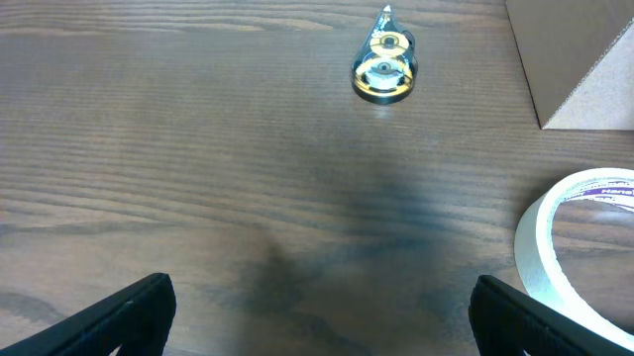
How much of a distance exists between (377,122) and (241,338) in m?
0.156

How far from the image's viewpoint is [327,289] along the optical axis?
17.2 cm

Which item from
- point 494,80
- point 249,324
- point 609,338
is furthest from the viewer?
point 494,80

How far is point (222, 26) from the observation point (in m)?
0.286

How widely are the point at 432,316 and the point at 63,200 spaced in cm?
24.1

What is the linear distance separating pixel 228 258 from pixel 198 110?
11.9cm

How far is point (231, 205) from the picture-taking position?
0.658 ft

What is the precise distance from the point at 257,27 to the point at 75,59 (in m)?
0.164

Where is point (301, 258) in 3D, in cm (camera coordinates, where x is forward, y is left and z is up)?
(18.1, 1.0, -4.5)

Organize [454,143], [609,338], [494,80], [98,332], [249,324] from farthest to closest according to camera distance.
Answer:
[494,80] > [454,143] > [249,324] > [609,338] > [98,332]

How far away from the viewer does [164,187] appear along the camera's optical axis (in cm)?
21.1

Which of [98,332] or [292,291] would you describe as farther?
[292,291]

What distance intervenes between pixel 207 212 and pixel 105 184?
7.9 cm

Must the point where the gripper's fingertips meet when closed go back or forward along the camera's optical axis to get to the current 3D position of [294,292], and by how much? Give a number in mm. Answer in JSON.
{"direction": "forward", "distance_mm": 77}

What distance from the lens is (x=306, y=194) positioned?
200 mm

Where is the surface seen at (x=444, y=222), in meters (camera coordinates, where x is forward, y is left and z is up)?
(0.183, -0.071, -0.025)

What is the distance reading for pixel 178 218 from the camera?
200 millimetres

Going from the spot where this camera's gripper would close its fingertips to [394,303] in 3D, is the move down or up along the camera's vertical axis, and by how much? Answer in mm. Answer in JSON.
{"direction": "down", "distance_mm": 31}

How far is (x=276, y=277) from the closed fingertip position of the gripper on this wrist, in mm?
87

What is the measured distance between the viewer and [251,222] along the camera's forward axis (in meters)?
0.194

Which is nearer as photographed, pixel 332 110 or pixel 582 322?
pixel 582 322

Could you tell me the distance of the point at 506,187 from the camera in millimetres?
190

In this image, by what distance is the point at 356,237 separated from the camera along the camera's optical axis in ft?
0.602

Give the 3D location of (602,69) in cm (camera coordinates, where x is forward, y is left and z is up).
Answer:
(16.0, -14.2, 5.5)

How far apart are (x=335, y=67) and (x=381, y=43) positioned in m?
0.039

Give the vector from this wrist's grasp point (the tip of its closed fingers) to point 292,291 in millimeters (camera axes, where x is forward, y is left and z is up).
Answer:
(77, 14, -27)
